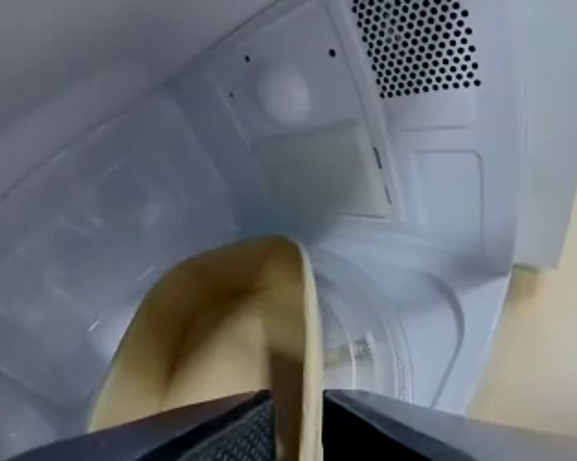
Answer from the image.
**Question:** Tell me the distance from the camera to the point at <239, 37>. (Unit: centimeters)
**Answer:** 15.1

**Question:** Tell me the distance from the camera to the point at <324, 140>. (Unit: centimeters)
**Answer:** 16.7

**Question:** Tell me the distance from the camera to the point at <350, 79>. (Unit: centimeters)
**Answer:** 13.0

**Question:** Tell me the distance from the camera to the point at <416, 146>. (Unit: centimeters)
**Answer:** 13.0

